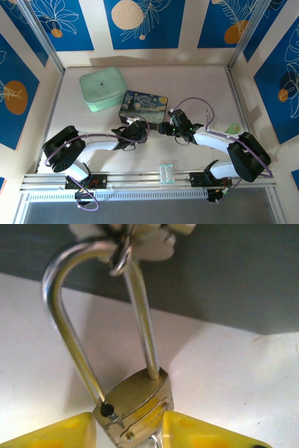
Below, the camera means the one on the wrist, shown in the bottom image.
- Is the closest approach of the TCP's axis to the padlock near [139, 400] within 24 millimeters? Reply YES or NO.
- YES
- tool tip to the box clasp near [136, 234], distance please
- 7.3 centimeters
